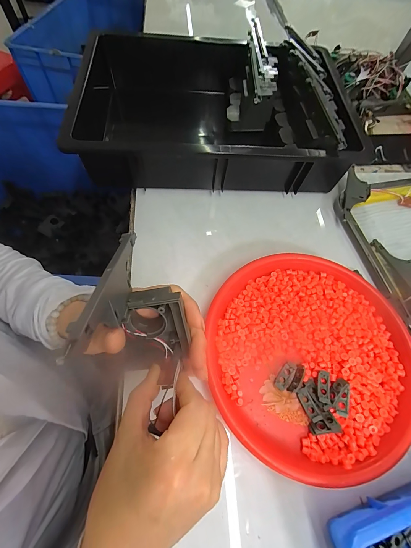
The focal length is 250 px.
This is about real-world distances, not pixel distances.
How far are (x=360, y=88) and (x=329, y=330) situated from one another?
605 mm

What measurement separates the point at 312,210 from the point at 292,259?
0.13 m

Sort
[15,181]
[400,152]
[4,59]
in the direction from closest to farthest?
[400,152] < [15,181] < [4,59]

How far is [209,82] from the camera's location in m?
0.60

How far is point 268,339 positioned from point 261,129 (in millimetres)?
409

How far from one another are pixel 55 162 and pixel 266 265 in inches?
31.07

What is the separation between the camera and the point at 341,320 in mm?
335

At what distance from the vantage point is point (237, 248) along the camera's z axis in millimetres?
389

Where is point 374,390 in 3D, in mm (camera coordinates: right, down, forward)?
(199, 137, 301)

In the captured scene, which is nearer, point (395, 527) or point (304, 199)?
point (395, 527)

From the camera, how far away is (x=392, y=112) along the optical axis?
60.0 centimetres

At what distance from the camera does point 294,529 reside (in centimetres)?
25.4

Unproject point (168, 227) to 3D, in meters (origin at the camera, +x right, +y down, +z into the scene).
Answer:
(-0.058, -0.075, 0.401)

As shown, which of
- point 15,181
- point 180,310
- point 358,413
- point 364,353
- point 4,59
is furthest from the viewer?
point 4,59

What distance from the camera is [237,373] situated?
306 millimetres

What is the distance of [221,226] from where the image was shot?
401mm

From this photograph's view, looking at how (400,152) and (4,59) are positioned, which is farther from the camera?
(4,59)

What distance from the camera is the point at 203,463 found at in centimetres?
15.2

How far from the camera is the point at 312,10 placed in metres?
1.05

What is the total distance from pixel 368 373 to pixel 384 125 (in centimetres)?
57.7

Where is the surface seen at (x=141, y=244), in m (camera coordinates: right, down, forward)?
(-0.100, -0.047, 0.391)

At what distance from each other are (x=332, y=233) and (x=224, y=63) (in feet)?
1.45

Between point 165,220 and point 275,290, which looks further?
point 165,220
